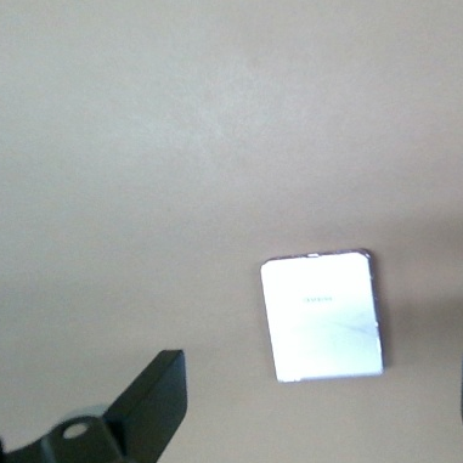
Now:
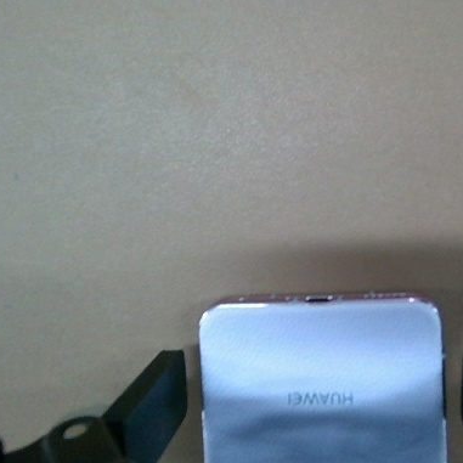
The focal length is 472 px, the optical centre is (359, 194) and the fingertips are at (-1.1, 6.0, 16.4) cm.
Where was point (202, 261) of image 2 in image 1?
[258, 241]
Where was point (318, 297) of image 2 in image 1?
[313, 254]
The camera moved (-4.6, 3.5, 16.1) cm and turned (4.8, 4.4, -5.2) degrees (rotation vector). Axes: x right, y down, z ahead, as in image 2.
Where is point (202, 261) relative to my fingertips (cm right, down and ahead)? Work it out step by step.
Same point in image 1: (258, 241)
Lens distortion: small, but the parallax is too slight for a reliable depth
Depth by eye ≈ 15.9 cm
Right of the camera = (x - centre x) * depth / focal length = (202 - 359) * 15.9 / 472 = -5.3 cm
Down from the camera = (y - centre y) * depth / focal length = (261 - 194) * 15.9 / 472 = 2.3 cm
Offset = (right, down, depth) - fingertips = (-5.3, 2.3, 15.9) - (-1.1, 6.0, 16.4) = (-4.2, -3.7, -0.5) cm
Would the fingertips close on that exact spot? no
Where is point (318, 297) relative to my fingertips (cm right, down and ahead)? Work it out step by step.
Same point in image 1: (313, 254)
Lens distortion: small
Without the rotation = (313, 254) rotated by (-4.8, -4.4, 5.2) degrees = (268, 289)
Shift in x = 268 - 318 = -50 px
Pixels from centre = 268 - 359 = -91 px
Depth = (focal length * move right - pixels from centre * move ahead) / shift = (472 * (-4.6) - (-91) * 16.1) / (-50) = (-2171.2 - (-1465.1)) / (-50) = -706.1 / (-50) = 14.1 cm
Right of the camera = (x - centre x) * depth / focal length = (318 - 359) * 14.1 / 472 = -1.2 cm
Down from the camera = (y - centre y) * depth / focal length = (297 - 194) * 14.1 / 472 = 3.1 cm
Offset = (right, down, depth) - fingertips = (-1.2, 3.1, 14.1) - (-1.1, 6.0, 16.4) = (-0.1, -2.9, -2.3) cm
Would the fingertips close on that exact spot? no
